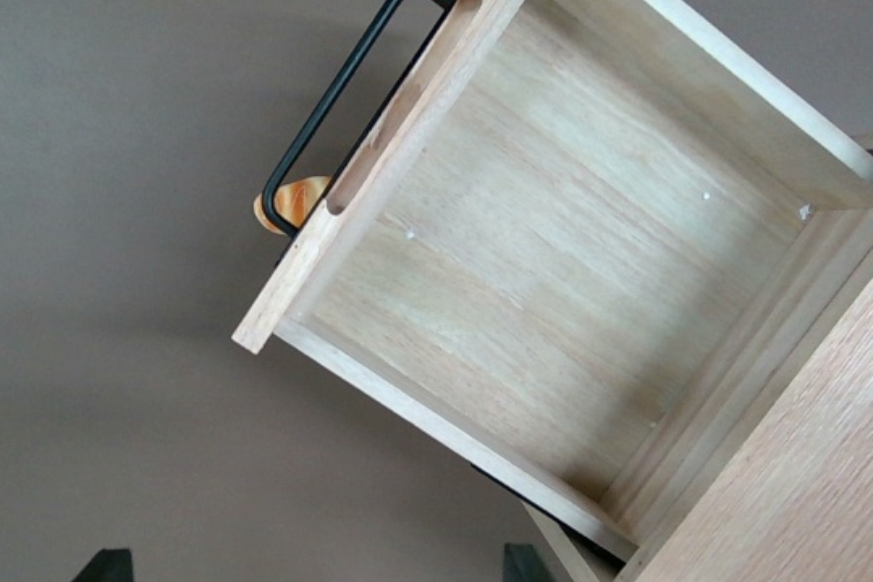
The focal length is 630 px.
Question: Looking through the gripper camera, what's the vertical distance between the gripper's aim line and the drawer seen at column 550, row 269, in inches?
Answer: 1.8 inches up

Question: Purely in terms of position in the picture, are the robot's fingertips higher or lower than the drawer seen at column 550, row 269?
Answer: lower

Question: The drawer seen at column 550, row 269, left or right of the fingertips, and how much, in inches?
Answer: 5.8 inches right

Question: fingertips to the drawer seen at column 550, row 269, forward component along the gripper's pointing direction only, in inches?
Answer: 11.3 inches

